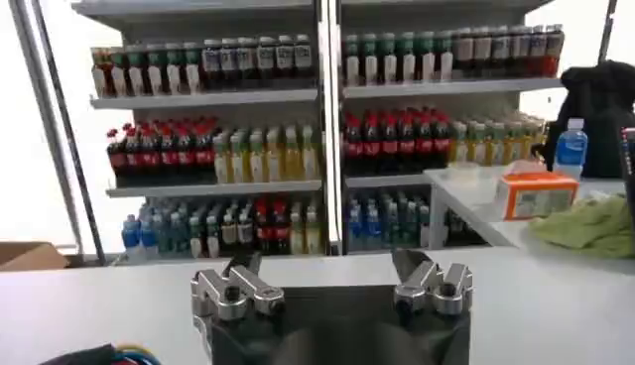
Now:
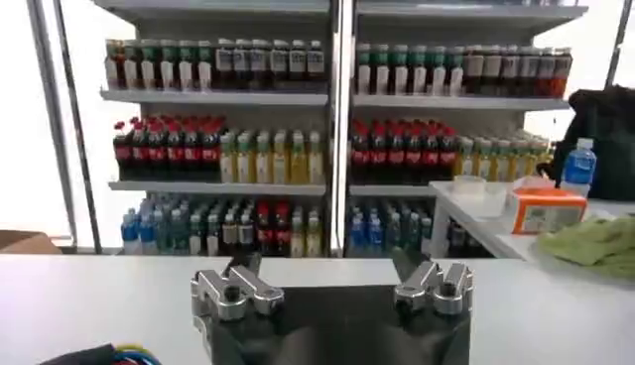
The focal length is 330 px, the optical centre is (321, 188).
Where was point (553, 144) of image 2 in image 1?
[547, 124]
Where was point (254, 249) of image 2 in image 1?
[254, 247]
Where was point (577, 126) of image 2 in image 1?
[571, 105]
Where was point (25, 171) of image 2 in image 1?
[26, 183]
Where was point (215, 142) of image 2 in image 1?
[208, 143]
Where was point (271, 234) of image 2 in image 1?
[270, 232]
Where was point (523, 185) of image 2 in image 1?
[514, 171]
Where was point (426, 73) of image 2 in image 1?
[415, 60]
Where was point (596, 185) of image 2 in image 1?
[590, 165]
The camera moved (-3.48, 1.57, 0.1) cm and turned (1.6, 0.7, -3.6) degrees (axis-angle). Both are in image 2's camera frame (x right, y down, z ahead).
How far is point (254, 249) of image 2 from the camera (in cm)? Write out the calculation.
Same point in image 1: (254, 247)
Lens distortion: small
With the camera's turn undone = (254, 247) rotated by (-1.6, -0.7, 3.6) degrees = (246, 252)
Shift in x = 246 - 254 = -8 px, too small to triangulate
Depth ~ 142.5 cm
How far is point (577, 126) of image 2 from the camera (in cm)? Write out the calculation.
Same point in image 1: (571, 105)
Lens distortion: small
With the camera's turn undone = (571, 105) rotated by (-1.6, -0.7, 3.6) degrees = (568, 131)
Shift in x = 568 - 577 = -9 px, too small to triangulate
Depth ~ 108.2 cm
